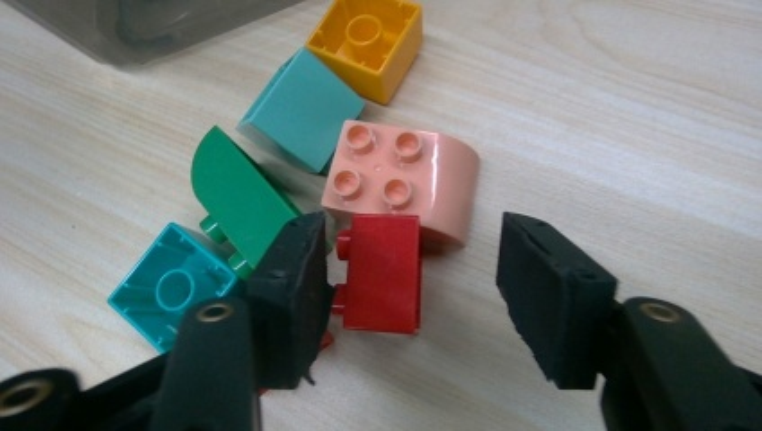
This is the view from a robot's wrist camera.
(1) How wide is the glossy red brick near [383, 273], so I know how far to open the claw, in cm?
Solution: About 2cm.
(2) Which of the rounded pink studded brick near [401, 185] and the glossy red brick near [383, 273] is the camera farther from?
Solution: I think the rounded pink studded brick.
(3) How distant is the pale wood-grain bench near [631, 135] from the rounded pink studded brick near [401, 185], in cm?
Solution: Somewhere around 9cm.
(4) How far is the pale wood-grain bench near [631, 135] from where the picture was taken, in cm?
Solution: The pale wood-grain bench near [631, 135] sits about 14cm away.
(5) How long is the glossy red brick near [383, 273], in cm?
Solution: I'd say 3cm.
